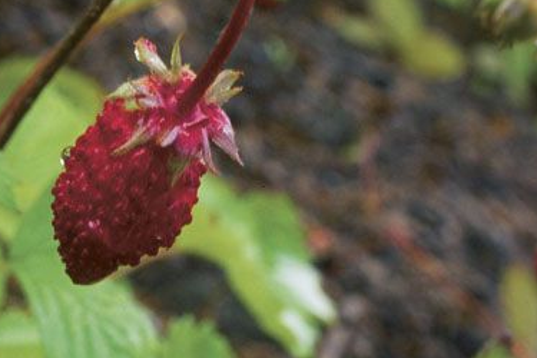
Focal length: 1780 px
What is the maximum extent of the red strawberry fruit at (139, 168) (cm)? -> 1.8 cm
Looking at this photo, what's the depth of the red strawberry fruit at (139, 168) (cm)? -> 13.1 cm
